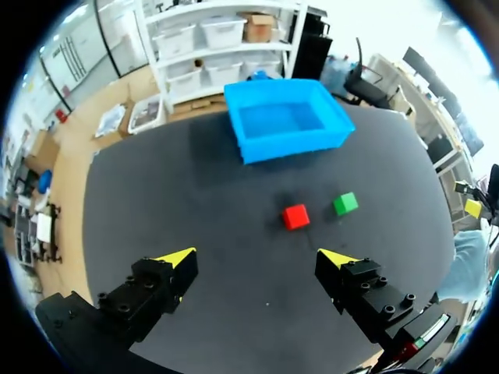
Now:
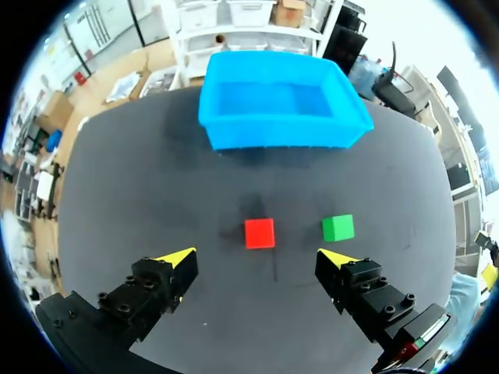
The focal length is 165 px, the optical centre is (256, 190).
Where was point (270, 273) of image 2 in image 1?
[308, 246]
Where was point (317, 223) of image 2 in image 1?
[330, 204]
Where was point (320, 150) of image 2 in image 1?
[319, 153]
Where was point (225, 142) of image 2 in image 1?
[255, 156]
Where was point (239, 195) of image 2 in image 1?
[272, 194]
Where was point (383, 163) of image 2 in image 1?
[366, 152]
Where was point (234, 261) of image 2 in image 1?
[280, 243]
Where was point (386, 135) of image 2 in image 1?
[364, 130]
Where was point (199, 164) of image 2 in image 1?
[235, 176]
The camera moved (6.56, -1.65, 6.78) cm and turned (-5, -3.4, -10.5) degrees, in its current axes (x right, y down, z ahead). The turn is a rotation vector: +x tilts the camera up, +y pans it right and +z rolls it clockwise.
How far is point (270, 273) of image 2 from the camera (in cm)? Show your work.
Match in image 1: (308, 246)
Lens distortion: too large to triangulate
Depth by eye: about 18.3 cm
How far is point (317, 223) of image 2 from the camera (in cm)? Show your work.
Match in image 1: (330, 204)
Lens distortion: too large to triangulate
Depth by eye: about 20.5 cm
